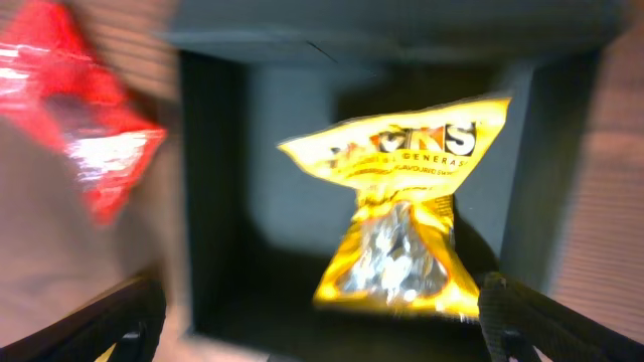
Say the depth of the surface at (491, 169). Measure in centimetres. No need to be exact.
The depth of the surface at (491, 169) is 21 centimetres.
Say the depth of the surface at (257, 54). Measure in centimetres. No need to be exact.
The depth of the surface at (257, 54) is 20 centimetres.
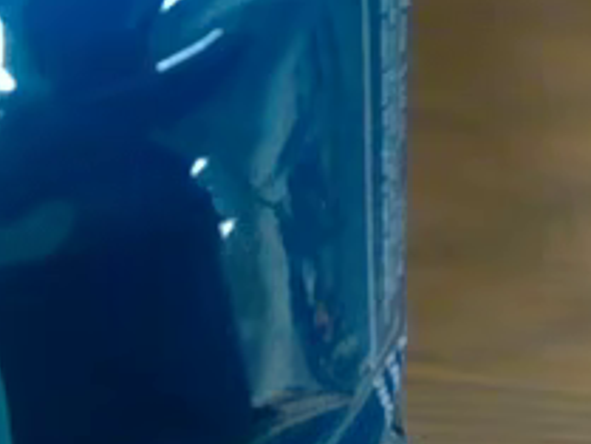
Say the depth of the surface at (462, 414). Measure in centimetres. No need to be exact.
The depth of the surface at (462, 414) is 18 centimetres.
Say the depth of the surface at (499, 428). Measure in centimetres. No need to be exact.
The depth of the surface at (499, 428) is 18 centimetres.
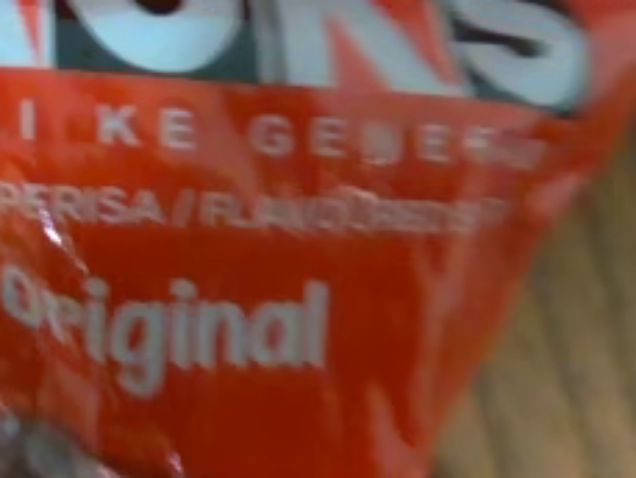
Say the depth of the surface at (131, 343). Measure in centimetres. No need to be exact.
The depth of the surface at (131, 343) is 8 centimetres.
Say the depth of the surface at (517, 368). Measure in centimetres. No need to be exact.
The depth of the surface at (517, 368) is 14 centimetres.
